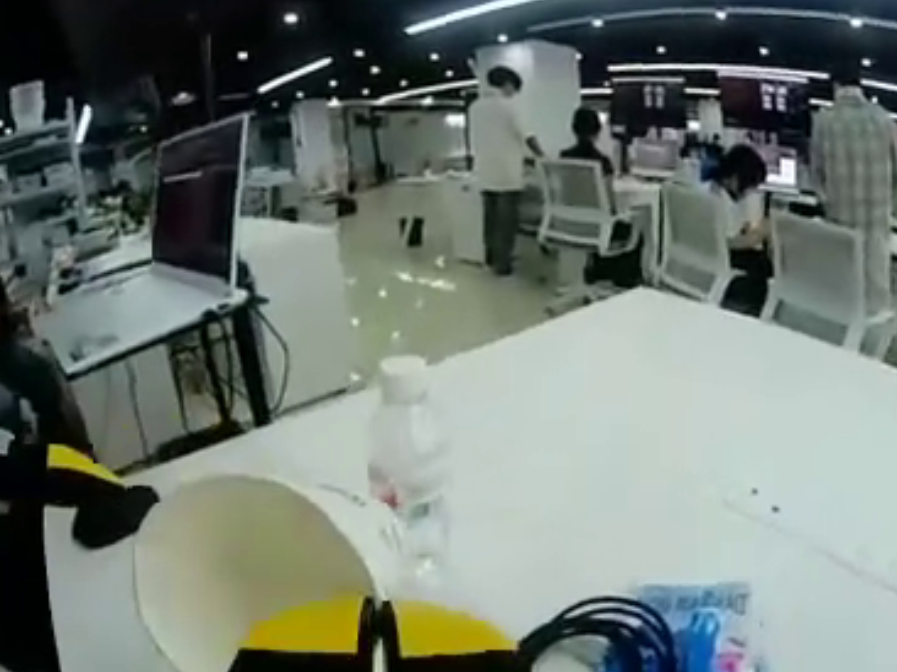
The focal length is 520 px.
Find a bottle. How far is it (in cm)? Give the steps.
Position in the image: (408, 447)
Endpoints: (368, 474), (447, 474)
Size in the image = 447 - 368 = 79 px
Real size ≈ 5.5 cm
Distance = focal length * real size / size in the image = 520 * 5.5 / 79 = 36.2 cm
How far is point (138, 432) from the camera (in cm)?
186.9
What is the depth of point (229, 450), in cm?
59.3
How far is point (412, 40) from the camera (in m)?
5.25
